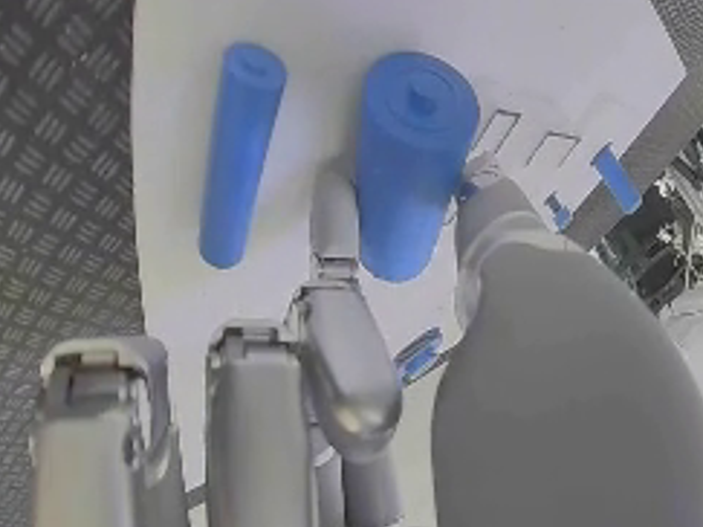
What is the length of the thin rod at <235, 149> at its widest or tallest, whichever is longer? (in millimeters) 48 millimeters or so.
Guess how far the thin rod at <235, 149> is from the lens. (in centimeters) I'd say 7.8 centimeters.
